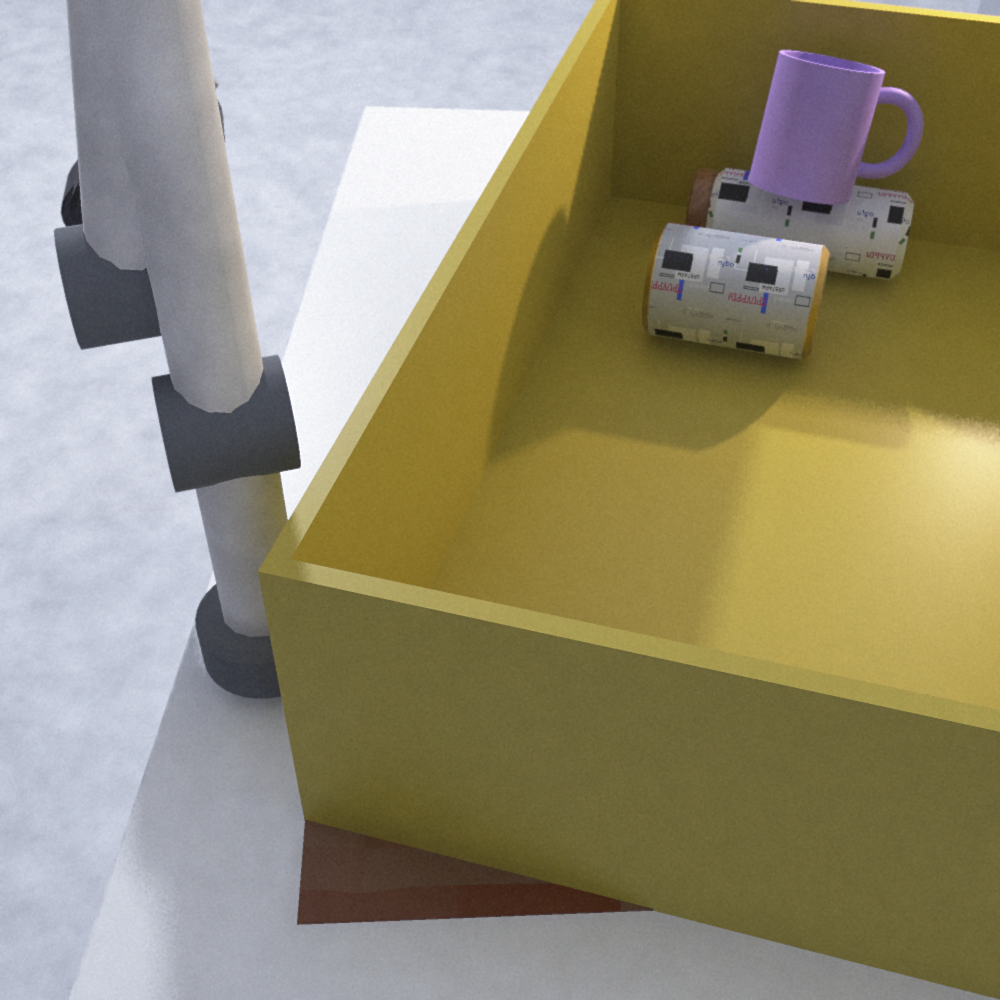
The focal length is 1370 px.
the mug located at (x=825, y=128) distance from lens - 87 centimeters
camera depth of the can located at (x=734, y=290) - 86 centimeters
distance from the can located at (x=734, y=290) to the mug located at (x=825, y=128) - 12 centimeters
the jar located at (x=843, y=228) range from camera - 94 centimeters
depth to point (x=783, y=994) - 58 centimeters
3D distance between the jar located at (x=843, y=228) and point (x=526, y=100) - 168 centimeters
